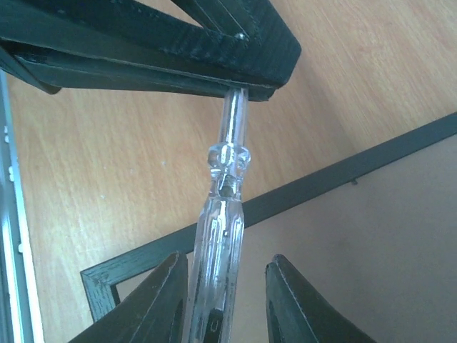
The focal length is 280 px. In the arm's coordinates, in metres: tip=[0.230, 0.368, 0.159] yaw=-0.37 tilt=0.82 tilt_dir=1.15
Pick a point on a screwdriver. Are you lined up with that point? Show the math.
Screwdriver: pixel (210, 305)
Going straight down, the gripper lands at: (228, 269)
Offset right in the picture ≈ -0.005 m
Offset up in the picture ≈ -0.011 m
Picture right, in the arm's axes = (cos(yaw), sin(yaw)) = (cos(-0.37), sin(-0.37)) = (0.932, -0.362)
Picture up, in the arm's axes = (-sin(yaw), cos(yaw)) = (0.362, 0.932)
Move = offset right * picture right + offset up * picture up = -0.005 * (0.932, -0.362) + (-0.011) * (0.362, 0.932) = (-0.009, -0.008) m
Goal = tip + move = (0.230, 0.368) + (-0.009, -0.008) = (0.221, 0.360) m
Distance to move = sqrt((-0.009)^2 + (-0.008)^2) = 0.012 m
Lined up (within 0.02 m)? 0.012 < 0.02, so yes
